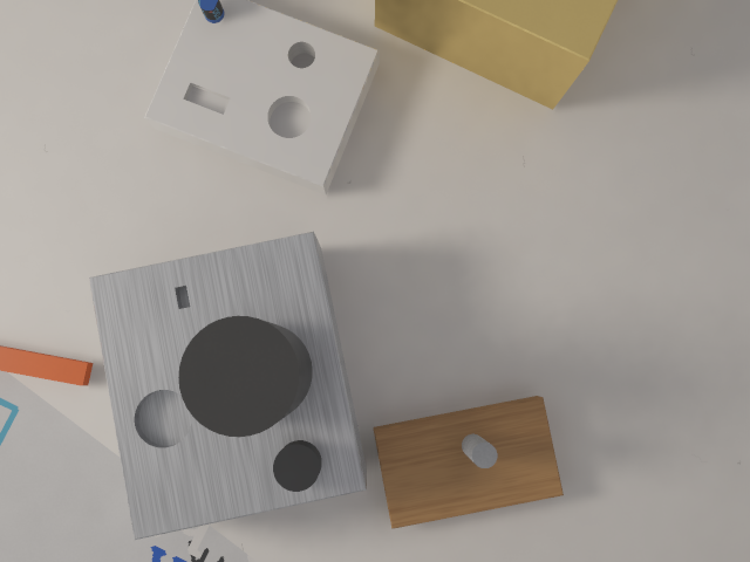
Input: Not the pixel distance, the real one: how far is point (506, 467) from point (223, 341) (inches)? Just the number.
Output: 5.2
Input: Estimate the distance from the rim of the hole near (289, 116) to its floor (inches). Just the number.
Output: 0.3
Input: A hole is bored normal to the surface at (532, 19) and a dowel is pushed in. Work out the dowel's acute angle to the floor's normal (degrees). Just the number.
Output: 0
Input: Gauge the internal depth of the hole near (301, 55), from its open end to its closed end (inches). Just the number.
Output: 0.5
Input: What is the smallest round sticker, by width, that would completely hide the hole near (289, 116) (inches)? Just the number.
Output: 0.7
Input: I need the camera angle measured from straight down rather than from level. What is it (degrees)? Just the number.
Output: 6
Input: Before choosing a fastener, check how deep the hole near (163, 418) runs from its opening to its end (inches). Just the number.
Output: 0.2
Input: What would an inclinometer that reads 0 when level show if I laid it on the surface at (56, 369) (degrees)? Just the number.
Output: 0
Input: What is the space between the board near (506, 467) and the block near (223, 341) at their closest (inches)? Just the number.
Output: 0.2
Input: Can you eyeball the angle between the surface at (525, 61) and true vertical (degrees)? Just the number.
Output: 0
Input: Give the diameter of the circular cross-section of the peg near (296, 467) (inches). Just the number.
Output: 0.6
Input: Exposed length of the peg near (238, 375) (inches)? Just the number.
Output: 1.9
